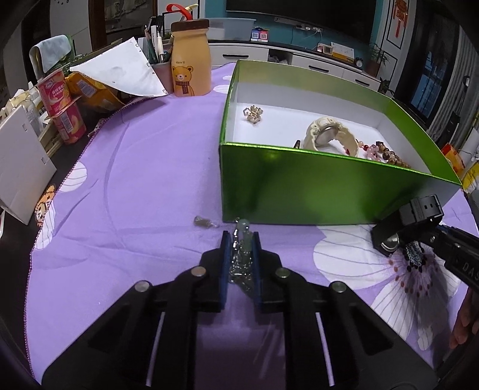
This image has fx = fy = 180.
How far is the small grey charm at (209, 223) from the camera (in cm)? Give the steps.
Real span ≈ 2.0 cm
Endpoints: (193, 220), (218, 225)
Apparent span = √((218 − 193)² + (225 − 220)²) = 25 px
Distance = focal length × real span / apparent span = 180 × 2.0 / 25 = 14.4 cm
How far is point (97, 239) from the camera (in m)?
0.12
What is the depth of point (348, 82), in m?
0.21
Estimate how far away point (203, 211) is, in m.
0.14
